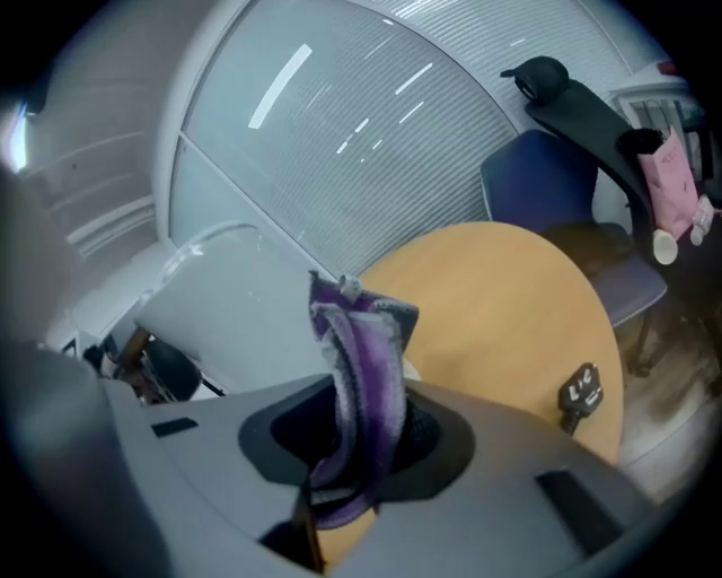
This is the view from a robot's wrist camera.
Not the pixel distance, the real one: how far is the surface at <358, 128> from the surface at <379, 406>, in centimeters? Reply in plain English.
The distance separating the surface at <358, 128> and the surface at <379, 406> is roughly 80.0 cm.
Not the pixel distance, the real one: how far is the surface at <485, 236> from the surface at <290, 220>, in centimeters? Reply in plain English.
The distance separating the surface at <485, 236> and the surface at <290, 220> is roughly 84.3 cm.
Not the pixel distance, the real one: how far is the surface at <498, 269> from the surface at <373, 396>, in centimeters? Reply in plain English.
The distance separating the surface at <498, 269> and the surface at <373, 396> is roughly 25.2 cm.
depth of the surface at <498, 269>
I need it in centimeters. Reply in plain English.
The distance between the lens and the surface at <498, 269> is 21.1 cm.
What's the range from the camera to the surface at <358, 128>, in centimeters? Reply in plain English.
In this image, the depth of the surface at <358, 128> is roughly 51.2 cm.
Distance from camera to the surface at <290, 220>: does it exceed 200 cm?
No.
